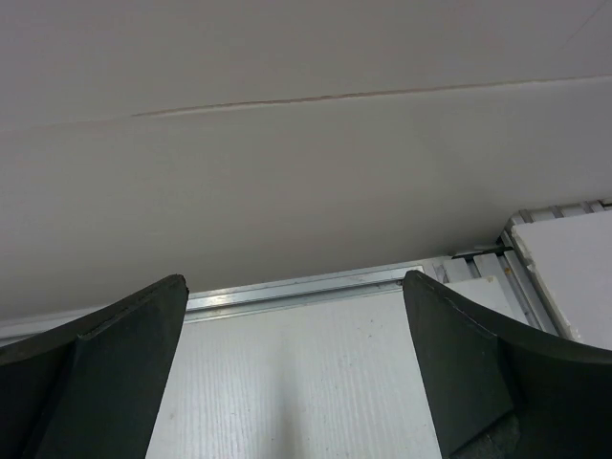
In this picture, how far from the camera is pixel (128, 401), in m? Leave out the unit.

0.101

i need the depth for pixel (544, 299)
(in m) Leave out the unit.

0.303

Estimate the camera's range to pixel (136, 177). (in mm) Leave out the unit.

254

